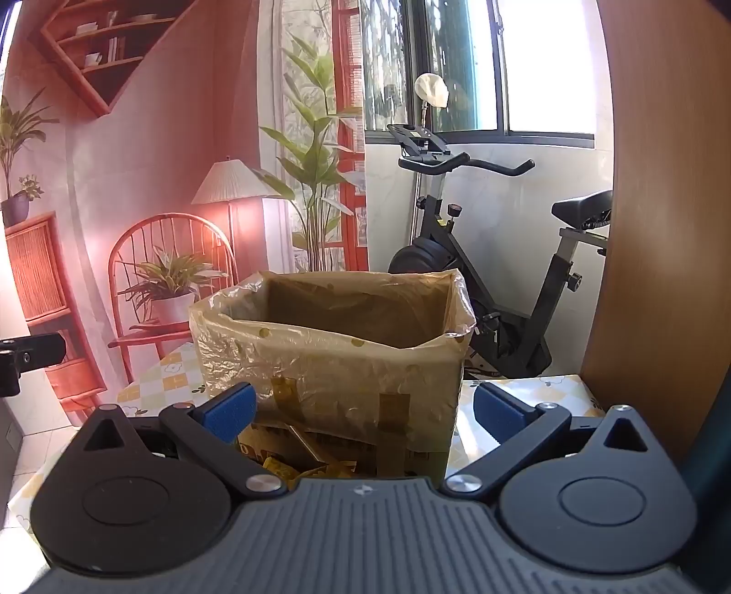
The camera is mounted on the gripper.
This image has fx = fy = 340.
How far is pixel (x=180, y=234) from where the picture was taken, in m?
0.872 meters
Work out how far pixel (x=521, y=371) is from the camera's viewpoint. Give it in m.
1.069 meters
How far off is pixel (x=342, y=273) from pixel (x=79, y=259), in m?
0.804 meters
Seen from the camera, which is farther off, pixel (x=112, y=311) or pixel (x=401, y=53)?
pixel (x=401, y=53)
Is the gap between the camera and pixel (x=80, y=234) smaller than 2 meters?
yes
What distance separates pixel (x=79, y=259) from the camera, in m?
0.710 meters
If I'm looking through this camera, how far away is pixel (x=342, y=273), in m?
0.495 meters
